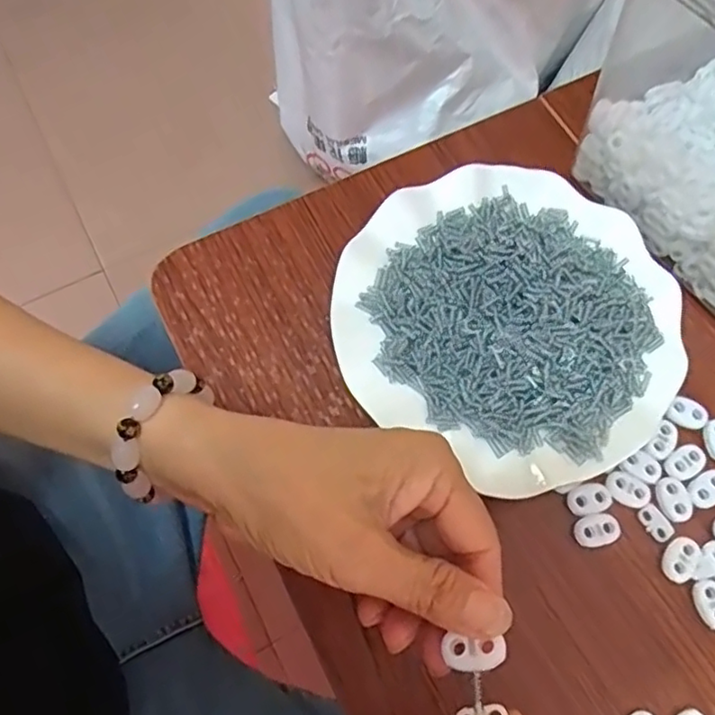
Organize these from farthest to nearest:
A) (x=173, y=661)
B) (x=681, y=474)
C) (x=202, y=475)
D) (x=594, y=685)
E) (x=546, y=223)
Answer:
(x=173, y=661)
(x=546, y=223)
(x=681, y=474)
(x=594, y=685)
(x=202, y=475)

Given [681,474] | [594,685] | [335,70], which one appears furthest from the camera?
[335,70]

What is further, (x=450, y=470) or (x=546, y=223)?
(x=546, y=223)

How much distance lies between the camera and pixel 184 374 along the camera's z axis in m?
0.251

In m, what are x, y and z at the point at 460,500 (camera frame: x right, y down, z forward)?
(0.039, 0.053, 0.234)

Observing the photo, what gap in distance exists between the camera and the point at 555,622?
0.304 meters

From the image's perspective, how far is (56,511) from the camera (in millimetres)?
425

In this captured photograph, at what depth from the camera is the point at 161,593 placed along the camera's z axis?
0.442 metres

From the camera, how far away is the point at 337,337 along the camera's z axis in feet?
1.113

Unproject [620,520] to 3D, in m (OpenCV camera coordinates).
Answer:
(0.136, 0.084, 0.322)

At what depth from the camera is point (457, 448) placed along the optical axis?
31.7cm

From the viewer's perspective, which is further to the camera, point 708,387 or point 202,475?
point 708,387

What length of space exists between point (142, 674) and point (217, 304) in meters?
0.242

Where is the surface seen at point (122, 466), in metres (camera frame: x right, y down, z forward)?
(-0.088, 0.041, 0.236)

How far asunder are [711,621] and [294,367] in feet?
0.809

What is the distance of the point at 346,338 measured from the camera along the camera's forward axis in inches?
13.35

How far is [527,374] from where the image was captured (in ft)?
1.081

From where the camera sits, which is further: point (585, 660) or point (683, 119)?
point (683, 119)

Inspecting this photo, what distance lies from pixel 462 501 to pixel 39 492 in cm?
31.8

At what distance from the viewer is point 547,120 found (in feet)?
1.451

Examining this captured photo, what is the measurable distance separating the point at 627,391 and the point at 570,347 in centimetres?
3.6

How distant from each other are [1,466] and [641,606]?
0.401 m

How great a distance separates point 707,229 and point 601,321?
0.076 metres
